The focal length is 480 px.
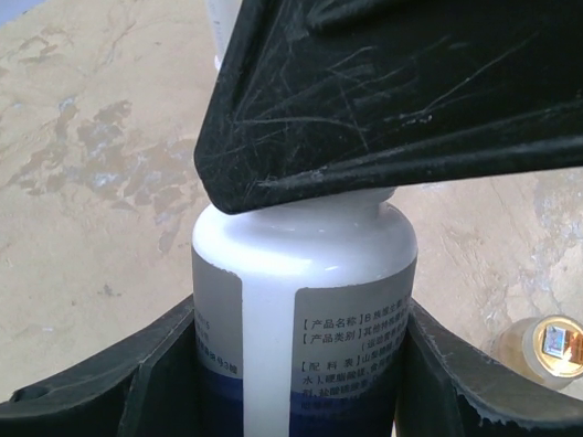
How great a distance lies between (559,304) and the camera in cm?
38.2

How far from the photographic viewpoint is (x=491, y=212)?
1.377 ft

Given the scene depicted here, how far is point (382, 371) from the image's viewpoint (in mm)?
100

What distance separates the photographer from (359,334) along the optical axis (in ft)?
0.30

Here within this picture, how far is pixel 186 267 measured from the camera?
0.41m

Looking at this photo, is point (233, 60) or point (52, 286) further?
point (52, 286)

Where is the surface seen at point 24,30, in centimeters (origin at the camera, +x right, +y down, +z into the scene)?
(-28.9, -20.5, 53.8)

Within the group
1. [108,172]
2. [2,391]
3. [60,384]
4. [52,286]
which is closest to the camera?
[60,384]

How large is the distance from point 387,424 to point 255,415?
3.1 cm

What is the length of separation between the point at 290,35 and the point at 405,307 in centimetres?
6.2

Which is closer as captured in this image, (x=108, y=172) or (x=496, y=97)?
(x=496, y=97)

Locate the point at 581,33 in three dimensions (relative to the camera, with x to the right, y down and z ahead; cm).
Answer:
(3.2, -2.1, 5.0)

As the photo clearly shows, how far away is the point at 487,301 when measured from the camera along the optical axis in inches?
15.23

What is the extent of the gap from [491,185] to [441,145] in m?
0.41

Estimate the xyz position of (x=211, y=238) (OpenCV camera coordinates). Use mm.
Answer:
(-15, 4, 95)

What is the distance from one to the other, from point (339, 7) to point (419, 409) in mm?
78

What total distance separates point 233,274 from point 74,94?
476 mm

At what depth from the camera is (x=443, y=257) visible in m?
0.41

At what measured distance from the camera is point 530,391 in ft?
0.24

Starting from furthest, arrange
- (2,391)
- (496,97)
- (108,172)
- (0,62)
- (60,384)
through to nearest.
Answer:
(0,62) → (108,172) → (2,391) → (60,384) → (496,97)

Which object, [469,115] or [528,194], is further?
[528,194]

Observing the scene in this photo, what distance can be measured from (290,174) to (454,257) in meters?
0.36

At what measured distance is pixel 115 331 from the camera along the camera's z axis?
1.294ft
